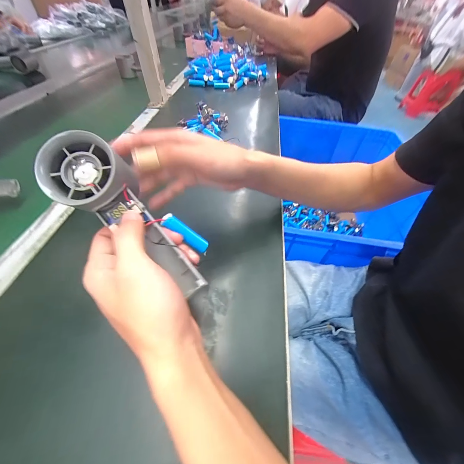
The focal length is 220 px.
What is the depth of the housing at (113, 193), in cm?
17.7
